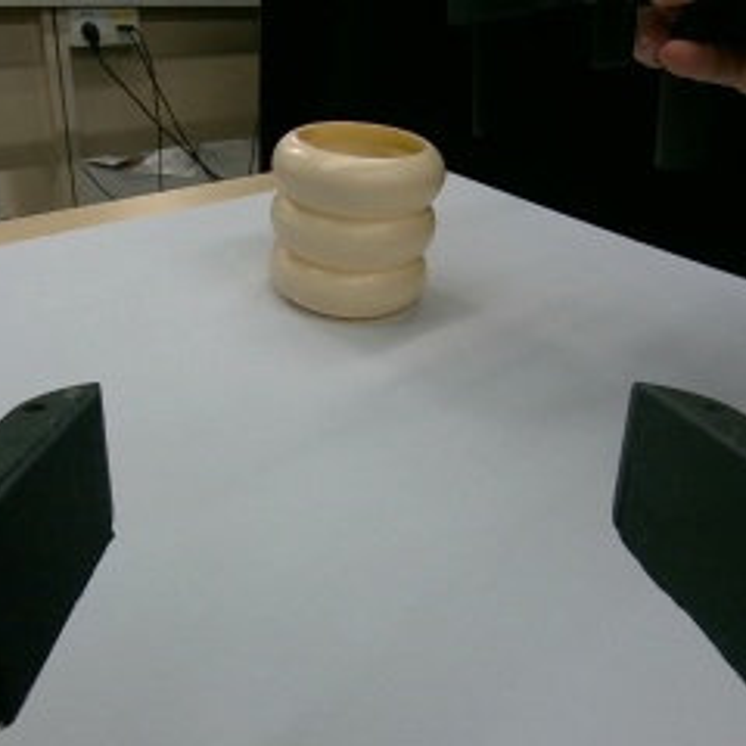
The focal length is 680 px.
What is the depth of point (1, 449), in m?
0.079
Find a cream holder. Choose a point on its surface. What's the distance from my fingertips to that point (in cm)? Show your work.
Where the fingertips would meet: at (368, 418), depth ≈ 11.4 cm
Cream holder: at (359, 169), depth ≈ 36.4 cm
Forward = object depth - fingertip depth = 36.4 - 11.4 = 25.0 cm
Right of the fingertips ≈ 1.6 cm
Down from the fingertips ≈ -11.8 cm
Straight-line distance = sqrt(forward^2 + right^2 + down^2) = sqrt(25.0^2 + 1.6^2 + (-11.8)^2) = 27.7 cm
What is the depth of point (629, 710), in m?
0.219
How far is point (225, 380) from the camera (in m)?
0.356
